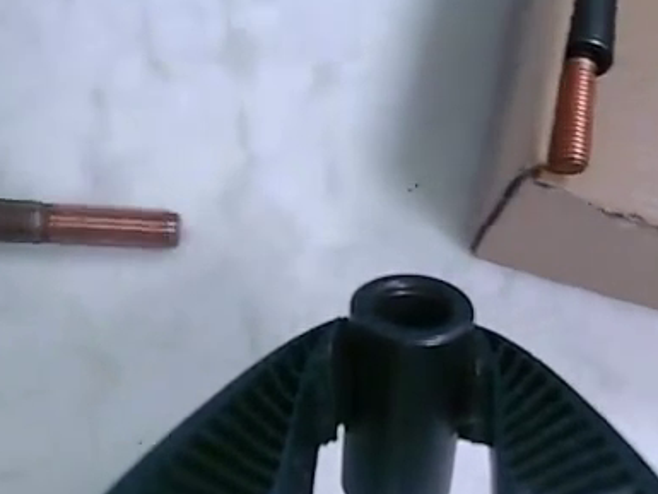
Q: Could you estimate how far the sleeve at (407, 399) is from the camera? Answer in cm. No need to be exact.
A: about 12 cm
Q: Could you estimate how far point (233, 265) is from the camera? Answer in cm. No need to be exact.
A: about 19 cm
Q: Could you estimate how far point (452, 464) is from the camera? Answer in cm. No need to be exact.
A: about 13 cm
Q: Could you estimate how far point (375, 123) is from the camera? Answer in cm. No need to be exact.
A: about 20 cm
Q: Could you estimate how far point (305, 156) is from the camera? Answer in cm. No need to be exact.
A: about 20 cm
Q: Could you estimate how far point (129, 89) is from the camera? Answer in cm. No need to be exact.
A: about 20 cm
